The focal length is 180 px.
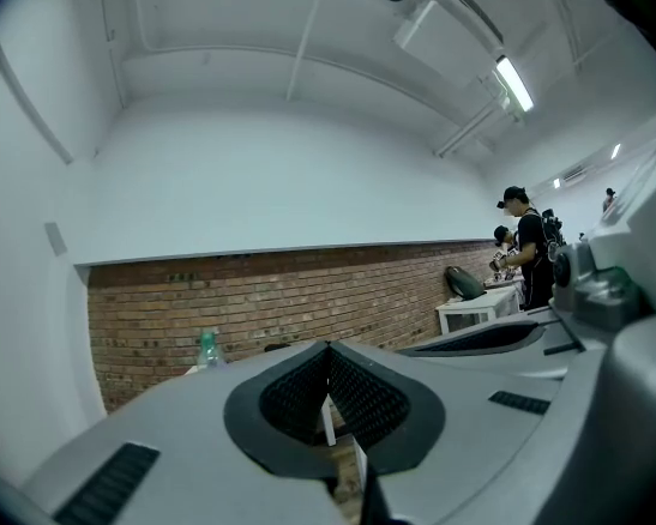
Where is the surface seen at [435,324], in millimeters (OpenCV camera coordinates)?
(1067, 621, 1617)

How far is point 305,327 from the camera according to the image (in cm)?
119.3

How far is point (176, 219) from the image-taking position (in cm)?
91.5

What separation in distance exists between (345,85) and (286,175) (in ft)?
4.477

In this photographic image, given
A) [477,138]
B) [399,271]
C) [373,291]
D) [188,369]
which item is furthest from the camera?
[477,138]

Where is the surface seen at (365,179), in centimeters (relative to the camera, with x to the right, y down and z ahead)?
(34.0, -75.9, 154.8)

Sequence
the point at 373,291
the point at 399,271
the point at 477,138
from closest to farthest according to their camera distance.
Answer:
the point at 373,291 < the point at 399,271 < the point at 477,138

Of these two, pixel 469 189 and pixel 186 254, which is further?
pixel 469 189

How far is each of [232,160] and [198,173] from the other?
26.1 cm

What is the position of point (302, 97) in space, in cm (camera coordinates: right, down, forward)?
(-27.3, -179.5, 154.6)

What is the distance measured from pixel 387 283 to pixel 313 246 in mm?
743

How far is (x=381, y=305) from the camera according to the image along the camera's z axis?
144.7 centimetres

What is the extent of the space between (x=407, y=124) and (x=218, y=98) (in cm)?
235.5

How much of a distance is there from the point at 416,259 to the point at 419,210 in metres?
0.516

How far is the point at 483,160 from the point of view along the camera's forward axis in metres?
2.839

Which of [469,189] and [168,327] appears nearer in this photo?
[168,327]

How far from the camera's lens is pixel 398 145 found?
6.348 feet

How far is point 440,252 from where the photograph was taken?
6.224 feet

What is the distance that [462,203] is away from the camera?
2.202 m

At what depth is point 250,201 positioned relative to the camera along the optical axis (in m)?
1.116

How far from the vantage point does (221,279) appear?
107.3cm

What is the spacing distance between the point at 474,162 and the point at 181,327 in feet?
16.812
